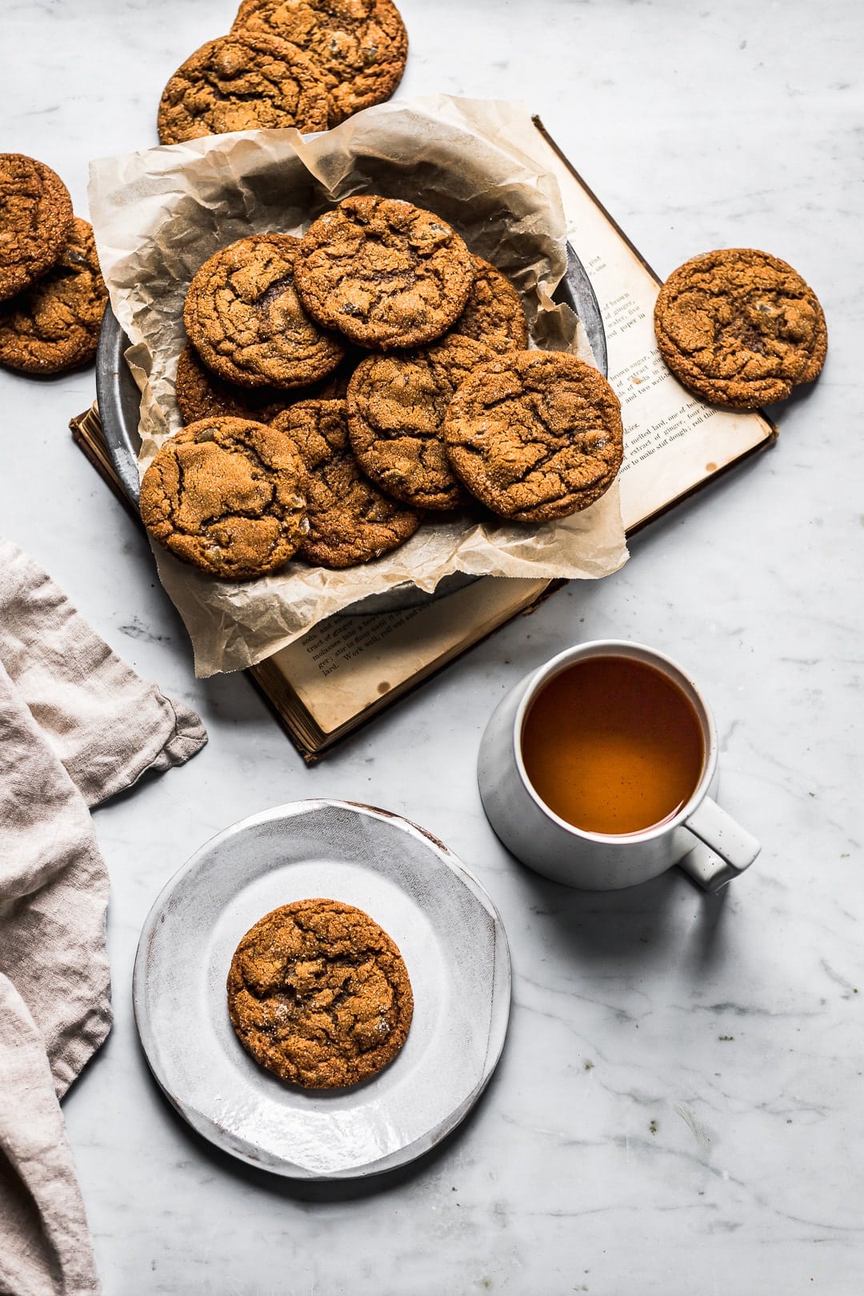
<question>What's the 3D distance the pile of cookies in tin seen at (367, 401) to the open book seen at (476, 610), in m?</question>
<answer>The distance of the pile of cookies in tin seen at (367, 401) from the open book seen at (476, 610) is about 0.105 m.</answer>
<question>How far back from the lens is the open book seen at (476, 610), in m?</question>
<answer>The open book seen at (476, 610) has a depth from the camera of 0.728 m.</answer>
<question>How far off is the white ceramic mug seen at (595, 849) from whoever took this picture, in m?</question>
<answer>The camera sees the white ceramic mug seen at (595, 849) at a depth of 0.651 m.</answer>
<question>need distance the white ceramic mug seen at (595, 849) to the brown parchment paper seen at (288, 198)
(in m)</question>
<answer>Taking depth into account, the white ceramic mug seen at (595, 849) and the brown parchment paper seen at (288, 198) are 0.316 m apart.</answer>
